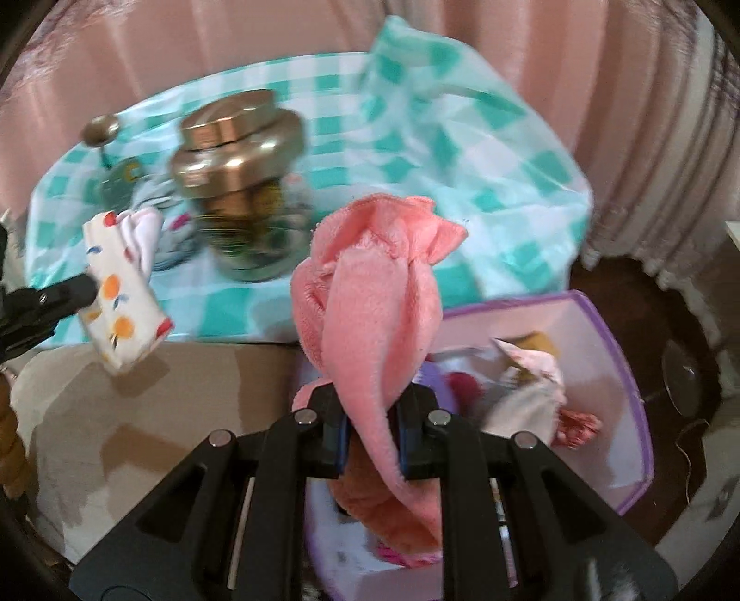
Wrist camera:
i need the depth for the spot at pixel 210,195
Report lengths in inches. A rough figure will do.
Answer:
7 inches
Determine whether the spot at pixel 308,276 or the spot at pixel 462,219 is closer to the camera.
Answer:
The spot at pixel 308,276
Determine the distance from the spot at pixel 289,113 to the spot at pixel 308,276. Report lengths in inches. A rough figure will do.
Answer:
7 inches
